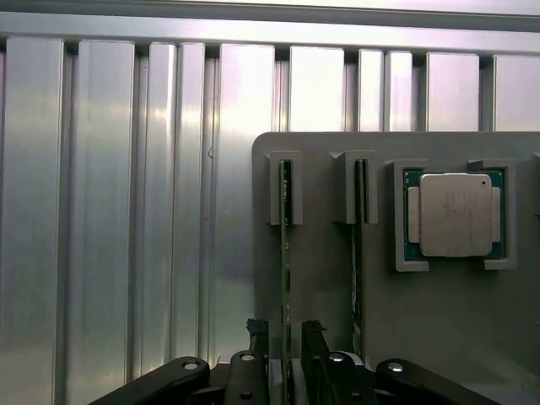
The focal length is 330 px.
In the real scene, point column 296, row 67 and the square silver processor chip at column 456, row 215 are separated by 0.12 m, point to point.
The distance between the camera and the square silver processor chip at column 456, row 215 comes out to 0.17 m.
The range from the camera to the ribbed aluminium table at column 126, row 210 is 0.18 m.
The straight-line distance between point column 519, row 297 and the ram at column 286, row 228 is 0.14 m.
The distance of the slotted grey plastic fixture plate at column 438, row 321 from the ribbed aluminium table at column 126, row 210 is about 0.18 m.
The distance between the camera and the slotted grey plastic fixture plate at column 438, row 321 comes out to 0.18 m.
